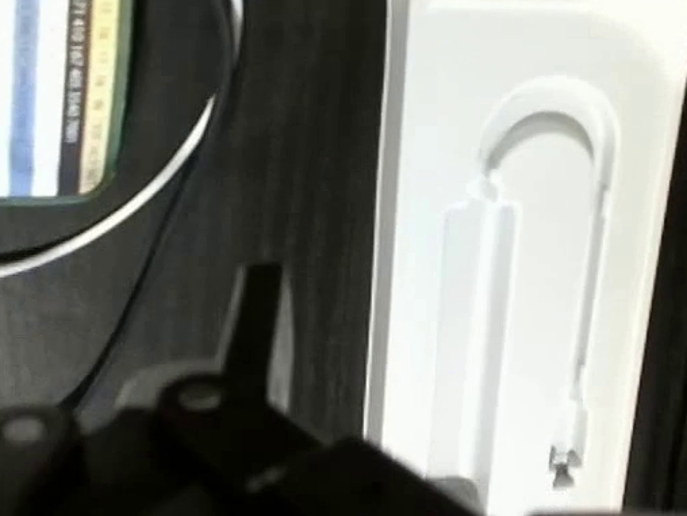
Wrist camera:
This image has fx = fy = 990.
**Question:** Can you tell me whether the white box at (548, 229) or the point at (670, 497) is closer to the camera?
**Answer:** The white box at (548, 229) is nearer.

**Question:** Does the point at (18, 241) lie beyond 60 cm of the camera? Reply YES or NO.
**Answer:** NO

